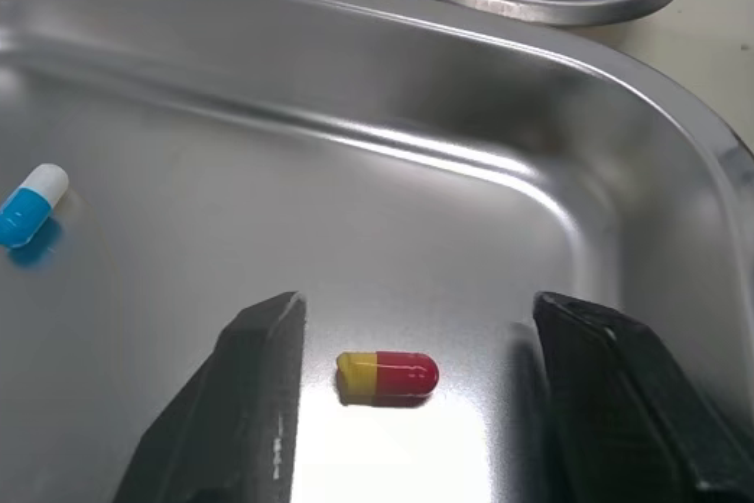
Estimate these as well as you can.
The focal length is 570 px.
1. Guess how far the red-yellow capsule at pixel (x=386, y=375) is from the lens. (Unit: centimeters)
About 9.7 cm.
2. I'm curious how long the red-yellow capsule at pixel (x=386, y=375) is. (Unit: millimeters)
It comes to about 17 mm.
